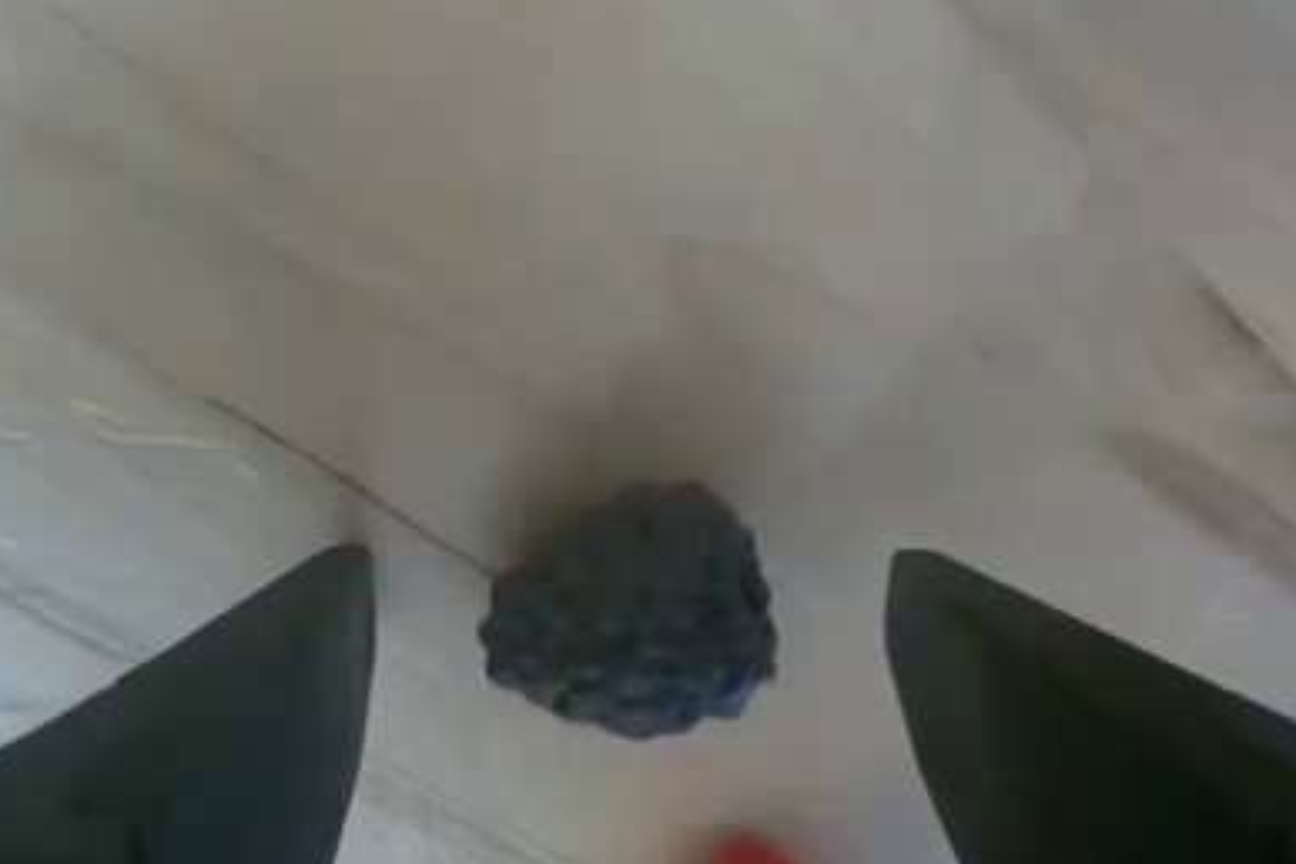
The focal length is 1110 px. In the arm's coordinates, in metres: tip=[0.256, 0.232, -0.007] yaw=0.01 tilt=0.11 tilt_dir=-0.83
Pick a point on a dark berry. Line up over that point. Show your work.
Dark berry: pixel (627, 611)
Where the gripper would land: (657, 595)
Offset right in the picture ~ -0.004 m
Offset up in the picture ~ 0.004 m
Picture right, in the arm's axes = (cos(yaw), sin(yaw)) = (cos(0.01), sin(0.01)) = (1.000, 0.010)
Picture up, in the arm's axes = (-sin(yaw), cos(yaw)) = (-0.010, 1.000)
Move = offset right * picture right + offset up * picture up = -0.004 * (1.000, 0.010) + 0.004 * (-0.010, 1.000) = (-0.004, 0.004) m
Goal = tip + move = (0.256, 0.232) + (-0.004, 0.004) = (0.252, 0.236) m
Length of the move = sqrt((-0.004)**2 + 0.004**2) = 0.006 m
Lined up before the move (within 0.02 m)? 0.006 < 0.02, so yes
